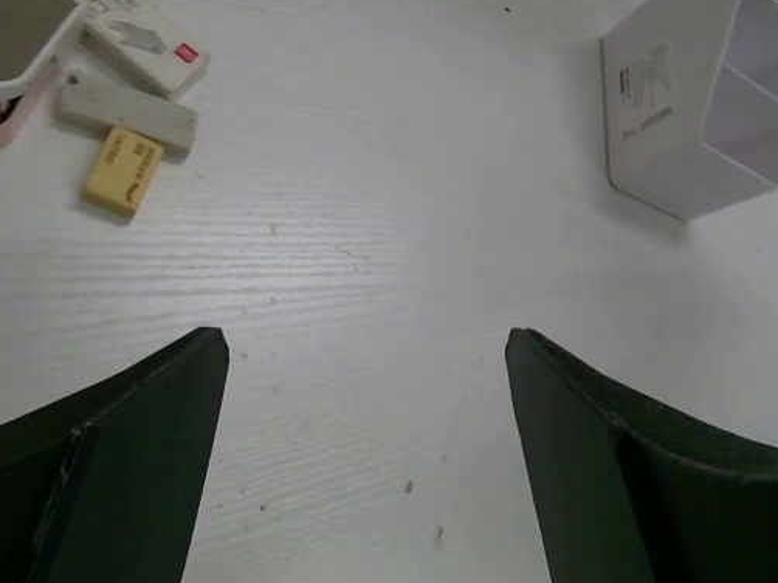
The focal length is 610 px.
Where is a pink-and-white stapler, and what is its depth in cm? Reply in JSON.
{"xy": [2, 45], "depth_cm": 21.1}
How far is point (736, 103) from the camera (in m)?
0.40
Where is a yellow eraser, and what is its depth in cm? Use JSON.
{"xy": [123, 172], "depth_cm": 24.4}
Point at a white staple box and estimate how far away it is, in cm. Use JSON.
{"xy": [144, 36], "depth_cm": 26.3}
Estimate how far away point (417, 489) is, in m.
0.29
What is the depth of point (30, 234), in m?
0.23
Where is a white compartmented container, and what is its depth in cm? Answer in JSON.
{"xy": [695, 96], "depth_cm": 37.7}
